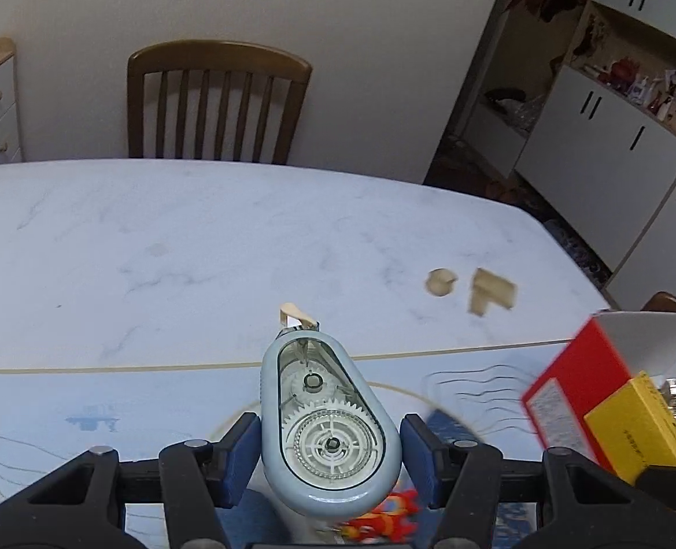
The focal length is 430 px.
estimated 3D distance, the surface at x=455, y=459 to the surface at x=58, y=233 - 407 millimetres
viewer distance to the surface at x=451, y=51 - 1168 millimetres
the surface at x=84, y=261–the surface at x=451, y=51 distance - 1209 millimetres
the surface at x=455, y=459 depth - 102 millimetres
the surface at x=58, y=233 vs the surface at x=548, y=459 depth delta - 270 millimetres
the surface at x=84, y=261 vs the surface at x=625, y=297 closest - The surface at x=84, y=261
